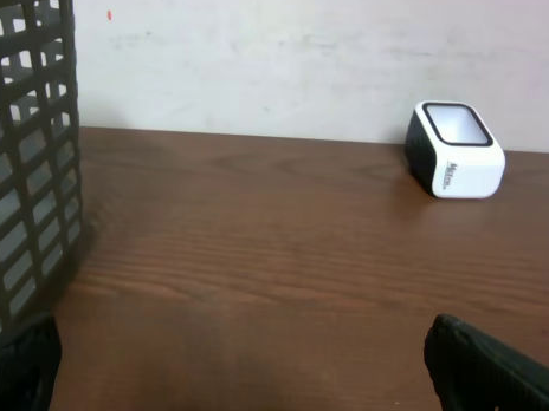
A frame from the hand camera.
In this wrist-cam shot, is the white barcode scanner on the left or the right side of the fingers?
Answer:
right
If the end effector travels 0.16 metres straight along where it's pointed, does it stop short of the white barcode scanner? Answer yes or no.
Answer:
yes
